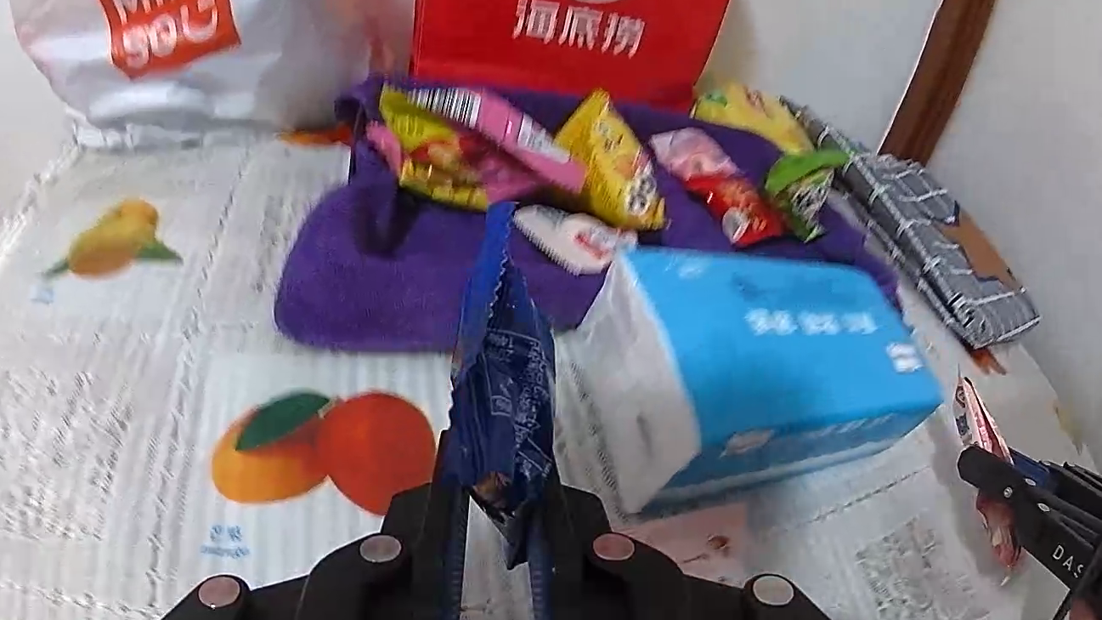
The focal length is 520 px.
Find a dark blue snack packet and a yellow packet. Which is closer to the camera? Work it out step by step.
Dark blue snack packet: at (498, 446), depth: about 9.4 cm
Yellow packet: at (620, 193), depth: about 26.9 cm
Depths: 9.4 < 26.9
Closer: dark blue snack packet
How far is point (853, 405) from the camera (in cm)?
15.7
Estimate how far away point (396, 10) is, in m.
0.398
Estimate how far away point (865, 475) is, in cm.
20.2
